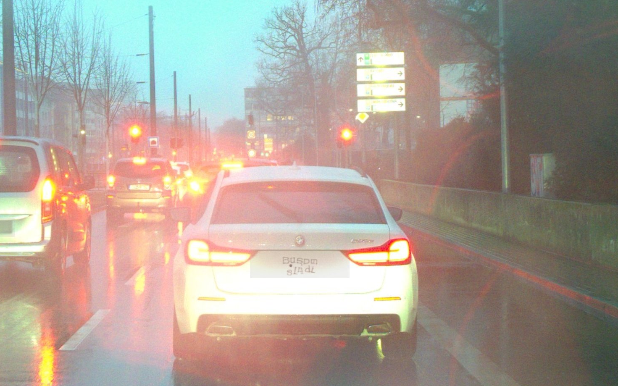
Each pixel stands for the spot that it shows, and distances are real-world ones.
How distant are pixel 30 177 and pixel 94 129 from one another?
965mm

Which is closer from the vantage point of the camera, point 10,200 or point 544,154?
point 10,200

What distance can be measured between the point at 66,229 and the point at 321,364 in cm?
809

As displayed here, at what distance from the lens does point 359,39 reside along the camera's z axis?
52938mm

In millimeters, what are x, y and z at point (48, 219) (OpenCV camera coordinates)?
(-3114, 319, 17171)

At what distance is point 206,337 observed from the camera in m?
9.94

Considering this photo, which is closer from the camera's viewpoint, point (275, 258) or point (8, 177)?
point (275, 258)

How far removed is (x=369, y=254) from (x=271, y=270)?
69 centimetres

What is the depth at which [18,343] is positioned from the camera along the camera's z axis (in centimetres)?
1723

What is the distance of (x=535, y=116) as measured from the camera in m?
31.3

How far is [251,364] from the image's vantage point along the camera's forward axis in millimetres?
9877

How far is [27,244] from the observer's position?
17.3m

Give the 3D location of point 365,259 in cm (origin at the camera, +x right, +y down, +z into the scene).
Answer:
(39, 46, 999)

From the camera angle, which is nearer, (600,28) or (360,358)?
(360,358)

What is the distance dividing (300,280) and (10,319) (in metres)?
8.11

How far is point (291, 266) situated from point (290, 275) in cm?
7

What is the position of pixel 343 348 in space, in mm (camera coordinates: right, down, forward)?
(237, 1068, 9965)

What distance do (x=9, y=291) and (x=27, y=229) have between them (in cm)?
77

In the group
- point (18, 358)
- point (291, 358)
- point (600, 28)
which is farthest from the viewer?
point (600, 28)

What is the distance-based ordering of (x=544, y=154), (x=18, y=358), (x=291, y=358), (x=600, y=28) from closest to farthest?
1. (x=291, y=358)
2. (x=18, y=358)
3. (x=600, y=28)
4. (x=544, y=154)

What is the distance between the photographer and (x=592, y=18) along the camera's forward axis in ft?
78.0

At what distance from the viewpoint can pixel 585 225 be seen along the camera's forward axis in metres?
20.4

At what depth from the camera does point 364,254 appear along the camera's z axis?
1000cm
